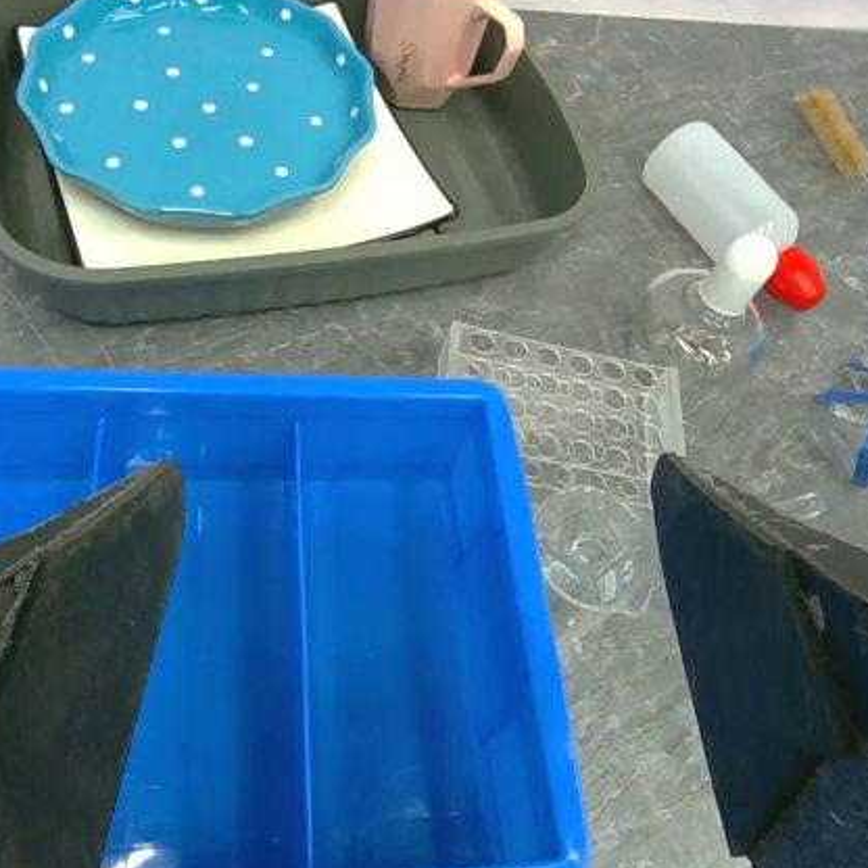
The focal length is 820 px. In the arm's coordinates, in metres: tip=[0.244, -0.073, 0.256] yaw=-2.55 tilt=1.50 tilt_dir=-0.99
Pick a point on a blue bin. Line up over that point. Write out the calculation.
Blue bin: pixel (357, 718)
Going straight down, the gripper lands at: (307, 754)
Offset right in the image: about 0.021 m
Offset up in the image: about 0.016 m
Image right, in the arm's axes = (cos(yaw), sin(yaw)) = (cos(-2.55), sin(-2.55)) = (-0.830, -0.558)
Image up, in the arm's axes = (-sin(yaw), cos(yaw)) = (0.558, -0.830)
Move = offset right * image right + offset up * image up = 0.021 * (-0.830, -0.558) + 0.016 * (0.558, -0.830) = (-0.009, -0.025) m
Goal = tip + move = (0.244, -0.073) + (-0.009, -0.025) = (0.235, -0.098) m
Length of the move = sqrt((-0.009)^2 + (-0.025)^2) = 0.027 m
Lined up before moving (within 0.02 m)? 0.027 >= 0.02, so no
